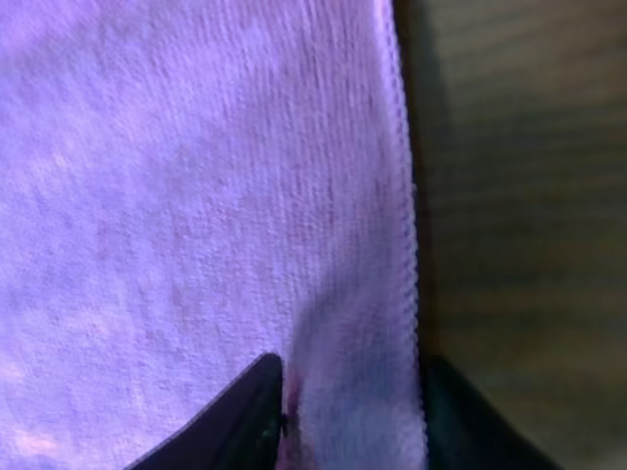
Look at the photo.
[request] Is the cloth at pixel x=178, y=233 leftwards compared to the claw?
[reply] Yep
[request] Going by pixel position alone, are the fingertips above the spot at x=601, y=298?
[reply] Nope.
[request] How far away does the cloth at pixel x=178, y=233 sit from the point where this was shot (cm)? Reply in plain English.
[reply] The camera sees the cloth at pixel x=178, y=233 at a depth of 12.0 centimeters.
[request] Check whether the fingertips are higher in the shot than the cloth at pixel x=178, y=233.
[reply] Nope.
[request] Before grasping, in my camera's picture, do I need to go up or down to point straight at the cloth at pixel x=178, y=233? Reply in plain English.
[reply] In the gripper's camera frame, the direction toward the cloth at pixel x=178, y=233 is up.
